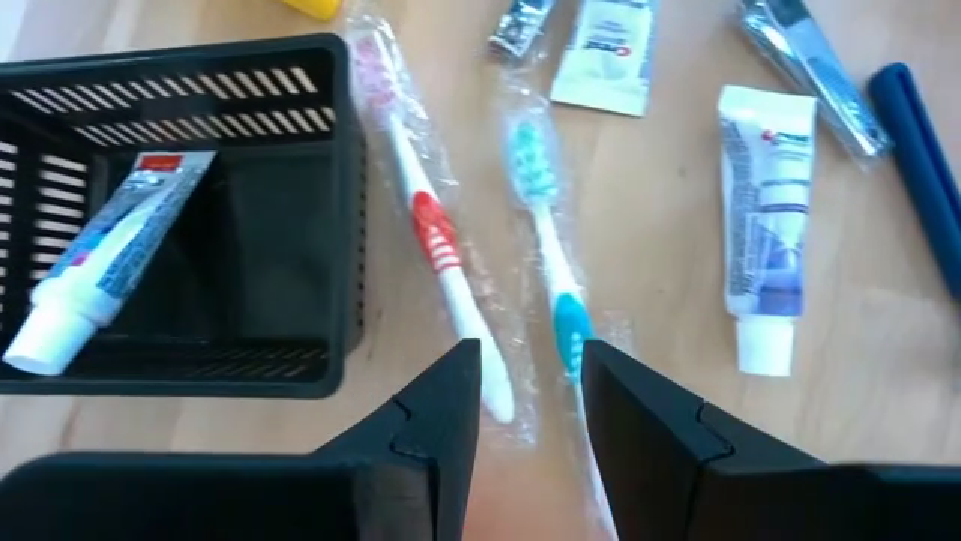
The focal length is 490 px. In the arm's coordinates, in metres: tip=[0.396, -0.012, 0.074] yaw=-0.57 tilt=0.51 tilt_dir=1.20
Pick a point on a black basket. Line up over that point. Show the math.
Black basket: at (237, 325)
Where the gripper would land: (536, 355)
Gap right in the image ≈ -0.124 m
Gap up in the image ≈ 0.013 m
Image right, in the arm's axes = (cos(yaw), sin(yaw)) = (cos(-0.57), sin(-0.57)) = (0.842, -0.540)
Image up, in the arm's axes = (-sin(yaw), cos(yaw)) = (0.540, 0.842)
Move = gap right × image right + gap up × image up = -0.124 × (0.842, -0.540) + 0.013 × (0.540, 0.842) = (-0.097, 0.078) m
Target = tip + move = (0.396, -0.012) + (-0.097, 0.078) = (0.299, 0.066) m
Length of the move = √((-0.097)² + 0.078²) = 0.124 m
Lined up before moving (within 0.02 m)? 0.124 ≥ 0.02, so no
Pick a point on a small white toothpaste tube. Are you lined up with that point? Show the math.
Small white toothpaste tube: at (78, 298)
Where the gripper would land: (536, 355)
Gap right in the image ≈ -0.150 m
Gap up in the image ≈ 0.020 m
Image right, in the arm's axes = (cos(yaw), sin(yaw)) = (cos(-0.57), sin(-0.57)) = (0.842, -0.540)
Image up, in the arm's axes = (-sin(yaw), cos(yaw)) = (0.540, 0.842)
Move = gap right × image right + gap up × image up = -0.150 × (0.842, -0.540) + 0.020 × (0.540, 0.842) = (-0.115, 0.098) m
Target = tip + move = (0.396, -0.012) + (-0.115, 0.098) = (0.281, 0.086) m
Length of the move = √((-0.115)² + 0.098²) = 0.151 m
Lined up (within 0.02 m)? 0.151 ≥ 0.02, so no
